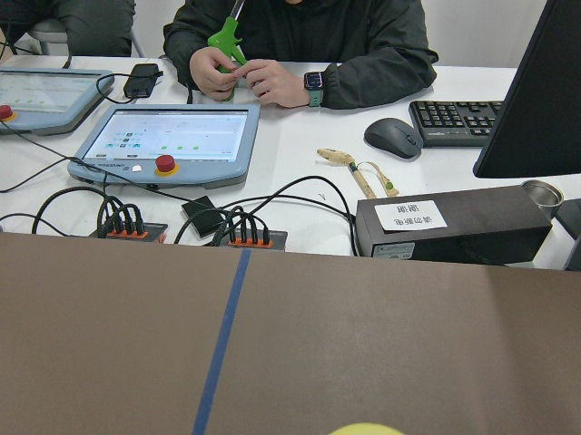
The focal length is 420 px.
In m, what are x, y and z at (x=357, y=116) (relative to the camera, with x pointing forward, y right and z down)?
(0.828, 0.129, -0.197)

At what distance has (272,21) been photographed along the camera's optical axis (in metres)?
0.93

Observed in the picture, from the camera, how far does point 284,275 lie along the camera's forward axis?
423 mm

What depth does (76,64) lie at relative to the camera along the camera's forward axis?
100.8 cm

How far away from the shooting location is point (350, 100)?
2.730ft

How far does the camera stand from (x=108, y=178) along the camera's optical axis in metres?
0.67

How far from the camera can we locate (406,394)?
1.104 feet

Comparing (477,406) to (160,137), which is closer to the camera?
(477,406)

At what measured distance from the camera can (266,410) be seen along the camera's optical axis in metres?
0.33

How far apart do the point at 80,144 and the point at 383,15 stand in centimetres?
67.7

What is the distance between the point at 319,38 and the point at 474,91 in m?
0.37

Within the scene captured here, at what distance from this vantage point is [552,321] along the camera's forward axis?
38.0cm

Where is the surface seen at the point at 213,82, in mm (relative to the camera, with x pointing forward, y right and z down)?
(827, -153, -263)

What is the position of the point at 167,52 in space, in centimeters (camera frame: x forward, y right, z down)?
(97.5, -28.8, -38.2)

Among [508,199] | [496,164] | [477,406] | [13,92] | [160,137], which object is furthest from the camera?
[13,92]

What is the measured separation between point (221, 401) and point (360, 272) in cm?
18.0

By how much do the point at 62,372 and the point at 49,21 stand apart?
1326 mm

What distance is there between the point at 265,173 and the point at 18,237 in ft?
1.20

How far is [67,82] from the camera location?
898mm

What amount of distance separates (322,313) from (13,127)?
71.6 cm

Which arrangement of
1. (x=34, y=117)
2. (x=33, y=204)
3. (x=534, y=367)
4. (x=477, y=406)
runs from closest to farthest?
(x=477, y=406), (x=534, y=367), (x=33, y=204), (x=34, y=117)

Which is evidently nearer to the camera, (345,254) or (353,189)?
(345,254)

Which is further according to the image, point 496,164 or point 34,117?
point 34,117
